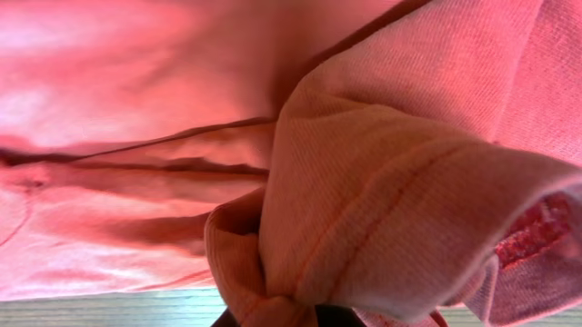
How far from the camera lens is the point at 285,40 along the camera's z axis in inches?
4.21

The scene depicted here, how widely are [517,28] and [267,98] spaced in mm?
96

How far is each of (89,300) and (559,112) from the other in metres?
0.282

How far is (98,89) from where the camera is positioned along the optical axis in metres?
0.112

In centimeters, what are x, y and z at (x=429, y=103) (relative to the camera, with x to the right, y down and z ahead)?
(5.4, -2.3, 11.3)

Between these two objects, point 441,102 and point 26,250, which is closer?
point 441,102

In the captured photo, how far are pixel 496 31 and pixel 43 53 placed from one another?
16.2cm

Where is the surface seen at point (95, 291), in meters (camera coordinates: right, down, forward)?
(-0.118, 0.079, 0.178)

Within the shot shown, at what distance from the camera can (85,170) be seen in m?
0.132

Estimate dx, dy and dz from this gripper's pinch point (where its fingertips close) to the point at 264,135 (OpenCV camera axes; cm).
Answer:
(-1.0, -4.6, 3.2)

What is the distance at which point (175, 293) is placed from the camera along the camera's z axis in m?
0.192

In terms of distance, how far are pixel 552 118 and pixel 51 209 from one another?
237 millimetres

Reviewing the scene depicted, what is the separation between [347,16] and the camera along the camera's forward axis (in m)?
0.103

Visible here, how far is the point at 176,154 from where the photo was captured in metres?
0.130

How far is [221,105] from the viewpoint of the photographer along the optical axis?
0.392ft

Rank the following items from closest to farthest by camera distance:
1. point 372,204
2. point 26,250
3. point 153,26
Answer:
1. point 372,204
2. point 153,26
3. point 26,250

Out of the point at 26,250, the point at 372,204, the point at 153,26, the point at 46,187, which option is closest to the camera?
the point at 372,204

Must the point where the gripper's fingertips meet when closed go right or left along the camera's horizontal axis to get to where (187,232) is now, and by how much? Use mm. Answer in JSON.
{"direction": "left", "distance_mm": 53}

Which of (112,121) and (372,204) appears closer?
(372,204)

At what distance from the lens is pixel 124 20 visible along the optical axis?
0.326ft

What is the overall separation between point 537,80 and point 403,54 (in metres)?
0.066

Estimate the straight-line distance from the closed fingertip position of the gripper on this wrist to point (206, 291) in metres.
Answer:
0.121

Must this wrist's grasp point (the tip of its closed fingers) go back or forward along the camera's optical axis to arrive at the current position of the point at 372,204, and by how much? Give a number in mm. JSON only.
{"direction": "back", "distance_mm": 21}

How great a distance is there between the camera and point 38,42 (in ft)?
0.333

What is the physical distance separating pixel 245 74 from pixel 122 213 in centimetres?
9.3

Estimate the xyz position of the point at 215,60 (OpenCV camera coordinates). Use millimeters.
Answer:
(-27, -38, 109)

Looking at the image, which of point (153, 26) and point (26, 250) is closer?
point (153, 26)
